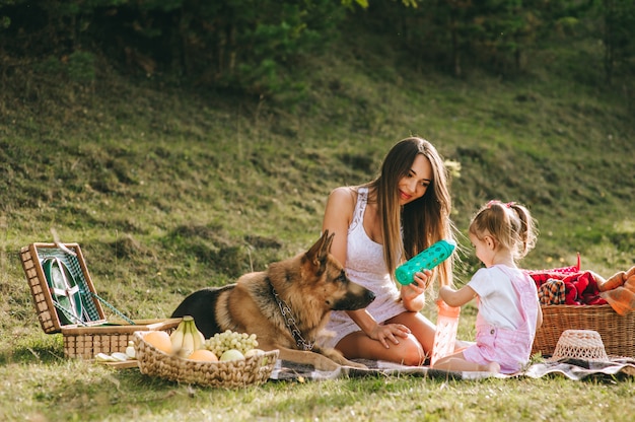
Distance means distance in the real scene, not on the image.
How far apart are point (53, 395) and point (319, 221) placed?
7970 millimetres

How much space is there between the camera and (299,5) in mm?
15805

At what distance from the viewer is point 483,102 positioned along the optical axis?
19375 mm

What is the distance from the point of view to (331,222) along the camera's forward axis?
5.73 metres

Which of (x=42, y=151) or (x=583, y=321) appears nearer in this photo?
(x=583, y=321)

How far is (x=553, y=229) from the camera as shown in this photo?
44.8ft

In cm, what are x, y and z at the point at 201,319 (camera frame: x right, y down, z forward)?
(-88, 82, 536)

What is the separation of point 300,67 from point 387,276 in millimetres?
12669

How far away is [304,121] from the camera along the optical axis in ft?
51.5

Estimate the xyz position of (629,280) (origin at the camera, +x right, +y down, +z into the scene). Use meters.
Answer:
(2.46, 0.55, 5.57)

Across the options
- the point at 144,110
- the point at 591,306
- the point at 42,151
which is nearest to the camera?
the point at 591,306

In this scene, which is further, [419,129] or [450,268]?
[419,129]

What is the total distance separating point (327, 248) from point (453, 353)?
120 centimetres

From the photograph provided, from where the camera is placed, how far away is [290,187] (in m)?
12.8

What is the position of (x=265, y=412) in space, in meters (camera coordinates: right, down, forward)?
(-0.28, 1.09, 3.81)

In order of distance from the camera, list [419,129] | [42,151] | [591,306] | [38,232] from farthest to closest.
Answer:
1. [419,129]
2. [42,151]
3. [38,232]
4. [591,306]

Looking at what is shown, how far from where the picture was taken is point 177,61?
50.3 feet

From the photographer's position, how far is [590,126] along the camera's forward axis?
758 inches

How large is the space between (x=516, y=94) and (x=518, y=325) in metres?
16.5

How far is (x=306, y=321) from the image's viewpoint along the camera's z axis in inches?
206

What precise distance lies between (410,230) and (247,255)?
13.4 feet

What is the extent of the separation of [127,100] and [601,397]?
36.6ft
